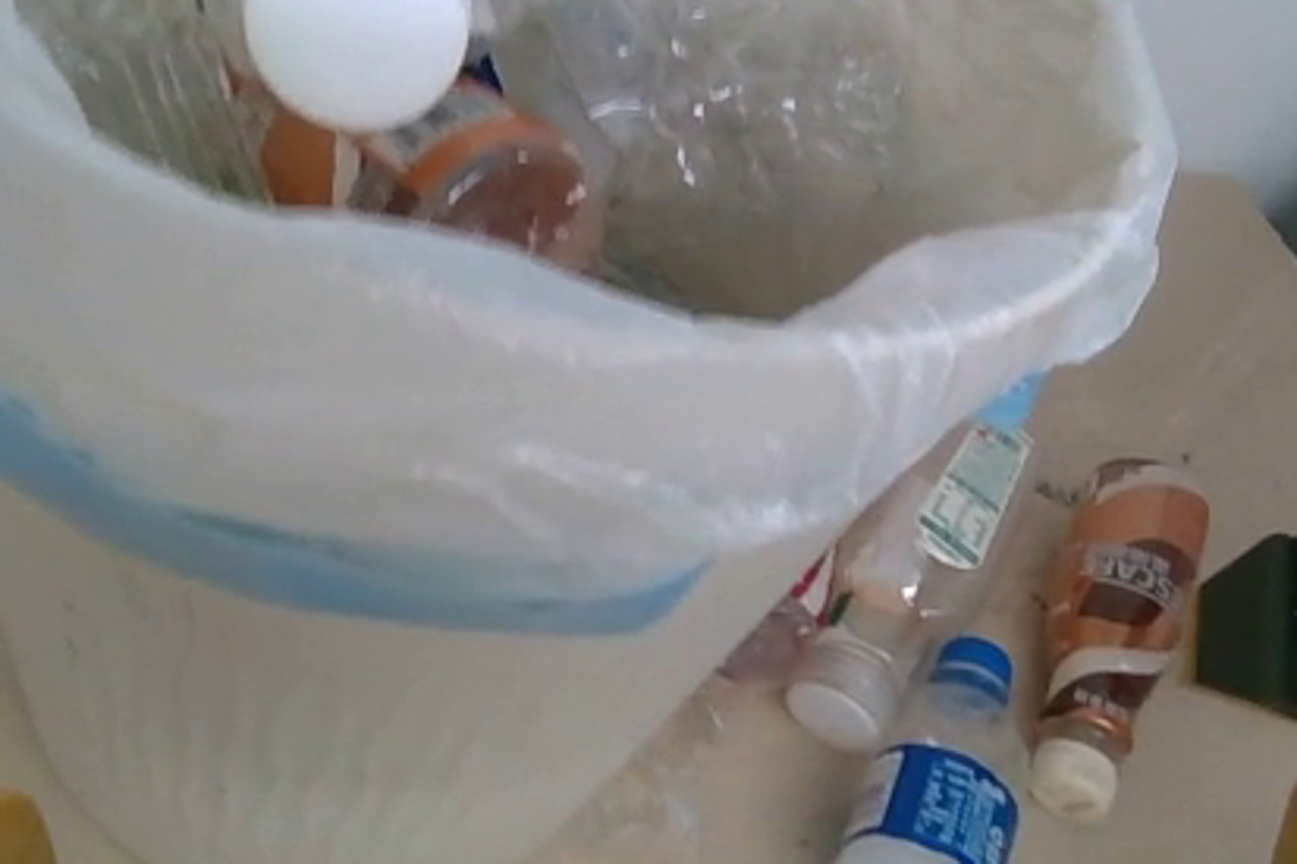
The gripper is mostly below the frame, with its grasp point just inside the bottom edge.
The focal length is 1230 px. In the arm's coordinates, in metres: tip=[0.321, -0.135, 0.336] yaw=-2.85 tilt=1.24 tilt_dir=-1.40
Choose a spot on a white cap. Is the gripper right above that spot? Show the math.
White cap: pixel (359, 1)
Spot straight below the gripper: below the image
Gap right in the image ≈ -0.043 m
Gap up in the image ≈ 0.154 m
Image right, in the arm's axes = (cos(yaw), sin(yaw)) = (cos(-2.85), sin(-2.85)) = (-0.958, -0.287)
Image up, in the arm's axes = (-sin(yaw), cos(yaw)) = (0.287, -0.958)
Move = gap right * image right + gap up * image up = -0.043 * (-0.958, -0.287) + 0.154 * (0.287, -0.958) = (0.085, -0.135) m
Goal = tip + move = (0.321, -0.135) + (0.085, -0.135) = (0.406, -0.270) m
Length of the move = sqrt(0.085^2 + (-0.135)^2) = 0.160 m
Lined up (within 0.02 m)? 0.160 >= 0.02, so no
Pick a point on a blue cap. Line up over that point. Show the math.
Blue cap: pixel (975, 661)
Spot straight below the gripper: below the image
Gap right in the image ≈ 0.231 m
Gap up in the image ≈ 0.216 m
Image right, in the arm's axes = (cos(yaw), sin(yaw)) = (cos(-2.85), sin(-2.85)) = (-0.958, -0.287)
Image up, in the arm's axes = (-sin(yaw), cos(yaw)) = (0.287, -0.958)
Move = gap right * image right + gap up * image up = 0.231 * (-0.958, -0.287) + 0.216 * (0.287, -0.958) = (-0.159, -0.273) m
Goal = tip + move = (0.321, -0.135) + (-0.159, -0.273) = (0.162, -0.408) m
Length of the move = sqrt((-0.159)^2 + (-0.273)^2) = 0.316 m
Lined up before the move (within 0.02 m)? 0.316 >= 0.02, so no
